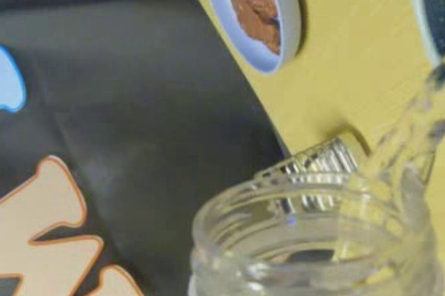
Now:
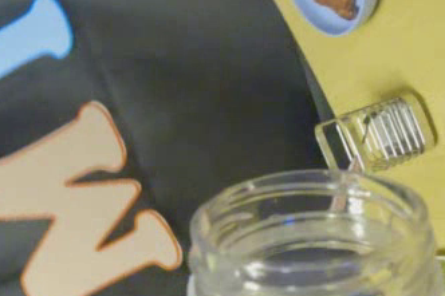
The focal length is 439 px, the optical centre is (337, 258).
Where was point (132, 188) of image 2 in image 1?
[94, 243]
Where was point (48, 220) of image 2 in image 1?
[16, 278]
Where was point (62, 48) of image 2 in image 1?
[16, 102]
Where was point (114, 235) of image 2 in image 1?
[81, 291]
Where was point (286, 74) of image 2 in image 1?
[238, 114]
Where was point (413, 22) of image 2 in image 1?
[340, 54]
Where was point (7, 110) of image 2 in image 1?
out of view
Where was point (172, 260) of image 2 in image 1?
out of view
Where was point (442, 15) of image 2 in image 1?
[365, 44]
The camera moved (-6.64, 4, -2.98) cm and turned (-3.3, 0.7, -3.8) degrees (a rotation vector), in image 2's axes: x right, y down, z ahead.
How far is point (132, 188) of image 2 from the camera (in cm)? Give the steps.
Match in image 1: (94, 243)
Lens distortion: too large to triangulate
Estimated depth ≈ 67.4 cm
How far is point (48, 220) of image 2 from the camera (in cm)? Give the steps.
Match in image 1: (16, 278)
Lens distortion: too large to triangulate
Estimated depth ≈ 63.9 cm
